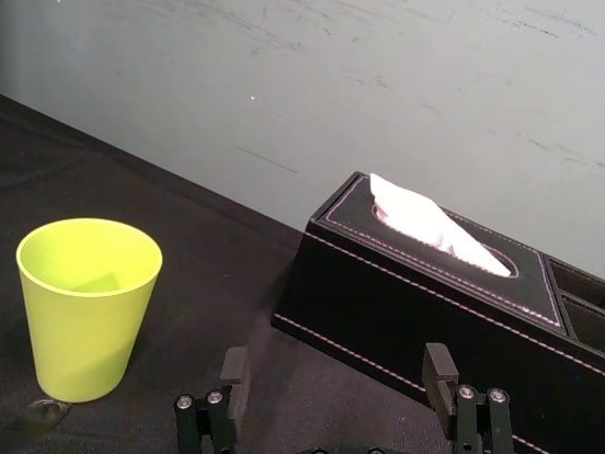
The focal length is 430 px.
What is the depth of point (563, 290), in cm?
35.3
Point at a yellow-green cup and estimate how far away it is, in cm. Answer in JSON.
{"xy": [89, 270], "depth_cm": 24.0}
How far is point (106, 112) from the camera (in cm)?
79.8
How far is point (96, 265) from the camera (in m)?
0.241
